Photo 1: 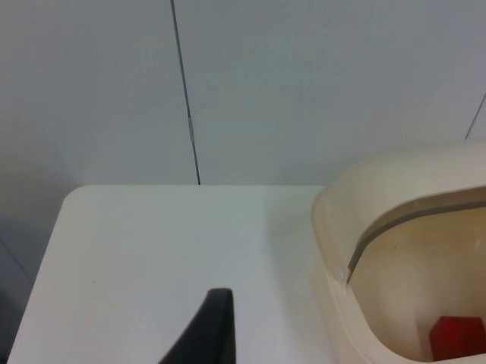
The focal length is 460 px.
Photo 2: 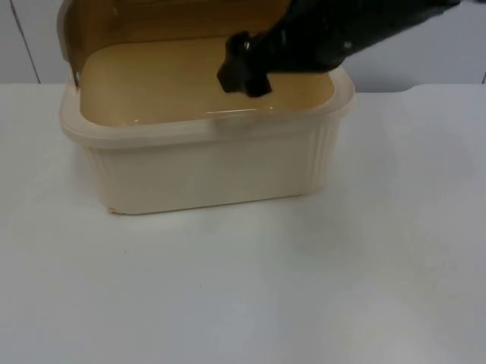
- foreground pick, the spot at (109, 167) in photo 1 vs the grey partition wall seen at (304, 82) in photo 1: the grey partition wall seen at (304, 82) in photo 1
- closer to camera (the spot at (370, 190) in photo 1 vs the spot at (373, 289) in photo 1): the spot at (370, 190) in photo 1
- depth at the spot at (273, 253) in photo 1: 674 millimeters
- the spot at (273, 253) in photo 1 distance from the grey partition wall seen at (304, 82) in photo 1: 244 millimeters
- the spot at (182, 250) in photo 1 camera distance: 679 millimeters
